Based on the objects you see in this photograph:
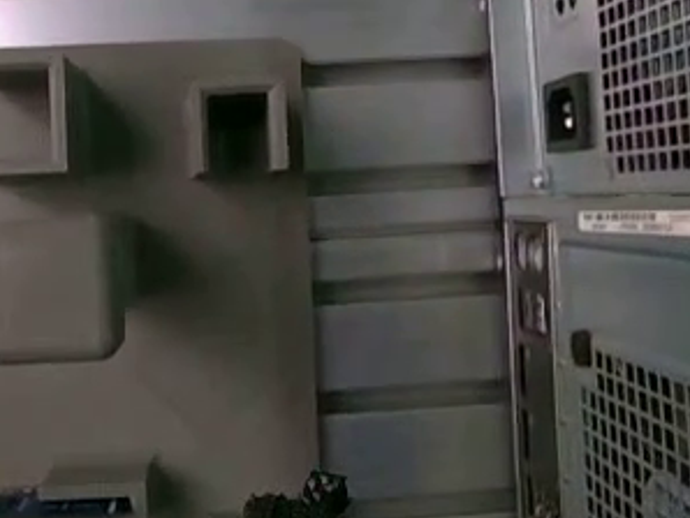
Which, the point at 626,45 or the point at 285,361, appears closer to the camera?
the point at 626,45

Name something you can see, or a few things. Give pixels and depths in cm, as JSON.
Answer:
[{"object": "grey tray", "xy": [191, 352], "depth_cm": 32.6}]

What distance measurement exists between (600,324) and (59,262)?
149 millimetres

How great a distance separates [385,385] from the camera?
34.3cm

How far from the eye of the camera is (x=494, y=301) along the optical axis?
0.347 meters

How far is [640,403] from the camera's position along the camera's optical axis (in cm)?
24.1

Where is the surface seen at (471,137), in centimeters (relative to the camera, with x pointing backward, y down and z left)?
(-34.2, -4.5, -4.6)

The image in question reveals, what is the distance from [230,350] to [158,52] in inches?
4.31

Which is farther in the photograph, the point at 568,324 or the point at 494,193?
the point at 494,193

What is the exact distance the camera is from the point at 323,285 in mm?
339

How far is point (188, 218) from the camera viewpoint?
323mm

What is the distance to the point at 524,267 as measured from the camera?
0.321 meters

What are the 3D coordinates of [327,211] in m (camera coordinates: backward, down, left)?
(-0.336, -0.018, 0.007)

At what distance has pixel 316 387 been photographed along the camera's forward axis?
33.4cm

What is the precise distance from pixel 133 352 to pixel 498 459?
0.139 metres

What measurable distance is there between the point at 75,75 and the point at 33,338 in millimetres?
137

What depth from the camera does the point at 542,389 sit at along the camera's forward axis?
309 millimetres

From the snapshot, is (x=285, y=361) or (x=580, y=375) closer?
(x=580, y=375)
